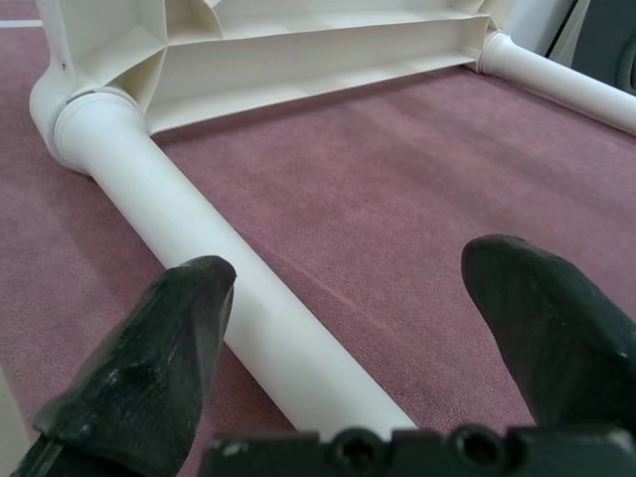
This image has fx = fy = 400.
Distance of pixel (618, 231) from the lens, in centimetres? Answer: approximately 33.9 cm
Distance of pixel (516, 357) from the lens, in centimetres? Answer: approximately 8.1 cm
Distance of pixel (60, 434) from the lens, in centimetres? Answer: approximately 5.4 cm
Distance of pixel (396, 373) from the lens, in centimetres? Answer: approximately 19.1 cm
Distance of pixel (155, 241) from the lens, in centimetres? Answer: approximately 18.7 cm
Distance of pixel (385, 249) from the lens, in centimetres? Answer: approximately 26.3 cm
